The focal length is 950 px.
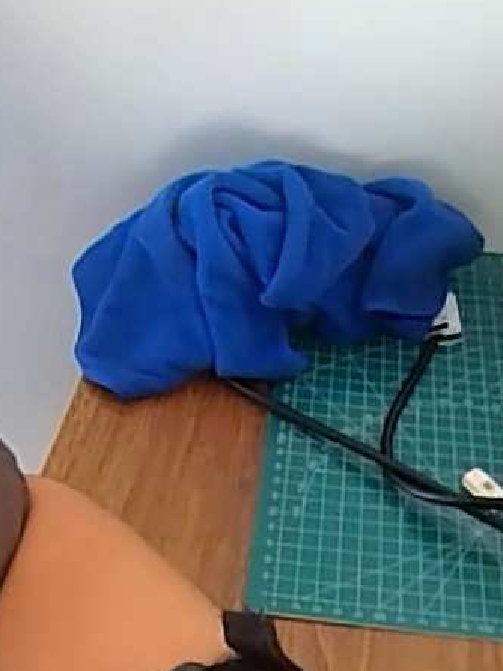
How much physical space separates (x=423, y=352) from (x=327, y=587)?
17.7 centimetres

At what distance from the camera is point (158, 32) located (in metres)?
0.584

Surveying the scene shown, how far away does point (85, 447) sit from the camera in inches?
20.08

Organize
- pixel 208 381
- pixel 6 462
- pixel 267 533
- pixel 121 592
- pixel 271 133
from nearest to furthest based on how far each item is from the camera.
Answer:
pixel 121 592 → pixel 6 462 → pixel 267 533 → pixel 208 381 → pixel 271 133

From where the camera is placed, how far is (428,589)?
45.0cm

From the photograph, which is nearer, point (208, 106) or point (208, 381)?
point (208, 381)

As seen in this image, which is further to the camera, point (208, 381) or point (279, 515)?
point (208, 381)

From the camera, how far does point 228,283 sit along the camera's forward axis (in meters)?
0.530

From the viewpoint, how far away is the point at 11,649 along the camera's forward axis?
32.1cm

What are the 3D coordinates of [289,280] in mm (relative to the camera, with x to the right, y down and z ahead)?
(21, -30, 523)

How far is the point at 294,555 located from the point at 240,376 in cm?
11.7

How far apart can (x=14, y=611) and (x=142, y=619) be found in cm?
5.2

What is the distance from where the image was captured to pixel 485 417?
538 mm

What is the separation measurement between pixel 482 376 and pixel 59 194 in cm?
36.0

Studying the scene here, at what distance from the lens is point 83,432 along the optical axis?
0.518 meters

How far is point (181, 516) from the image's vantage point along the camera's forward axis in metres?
0.481

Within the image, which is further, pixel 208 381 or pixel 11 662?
pixel 208 381

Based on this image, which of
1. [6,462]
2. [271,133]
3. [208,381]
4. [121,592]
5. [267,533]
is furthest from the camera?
[271,133]

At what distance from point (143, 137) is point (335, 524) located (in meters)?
0.333

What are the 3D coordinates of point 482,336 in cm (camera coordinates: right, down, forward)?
(14.3, 0.1, 58.3)

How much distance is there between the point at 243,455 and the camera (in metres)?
0.510

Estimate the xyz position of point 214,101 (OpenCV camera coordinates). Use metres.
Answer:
(-0.023, -0.150, 0.619)
